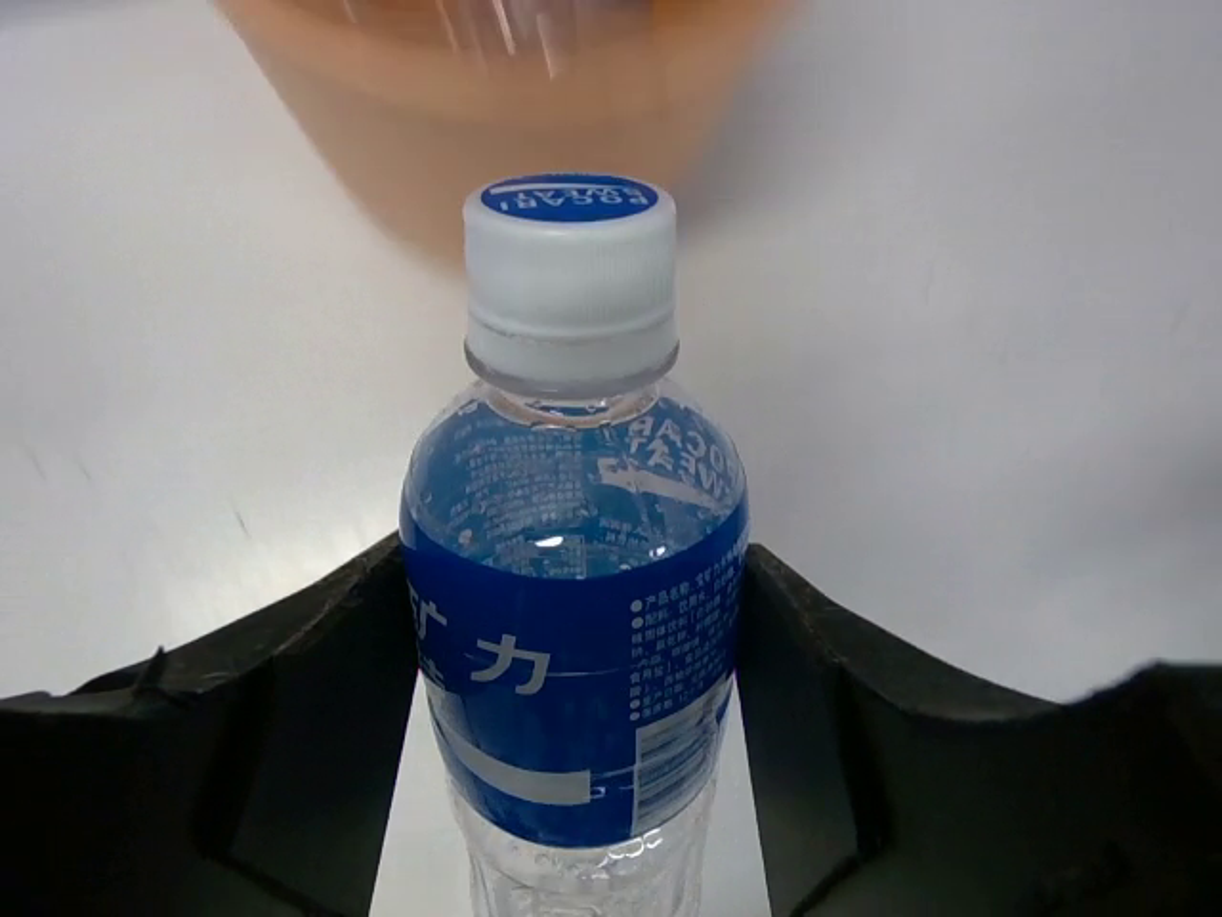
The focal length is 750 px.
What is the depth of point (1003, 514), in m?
0.45
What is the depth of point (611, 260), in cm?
11.2
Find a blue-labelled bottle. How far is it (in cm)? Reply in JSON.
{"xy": [573, 631], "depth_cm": 11.3}
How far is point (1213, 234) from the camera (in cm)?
46.3
